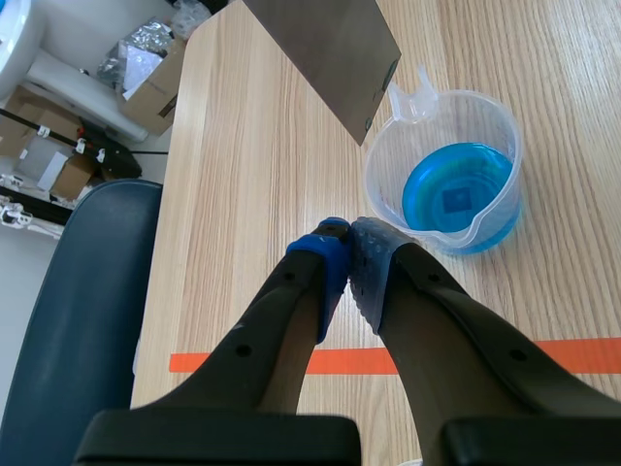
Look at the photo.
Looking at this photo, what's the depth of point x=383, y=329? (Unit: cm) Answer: 11.2cm
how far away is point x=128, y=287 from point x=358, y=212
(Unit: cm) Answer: 36.0cm
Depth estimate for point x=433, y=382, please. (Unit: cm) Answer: 8.4cm
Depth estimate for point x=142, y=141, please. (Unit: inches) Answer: 84.8in
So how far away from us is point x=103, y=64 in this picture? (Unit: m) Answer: 2.016m
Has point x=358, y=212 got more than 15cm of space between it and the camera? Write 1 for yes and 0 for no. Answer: 1
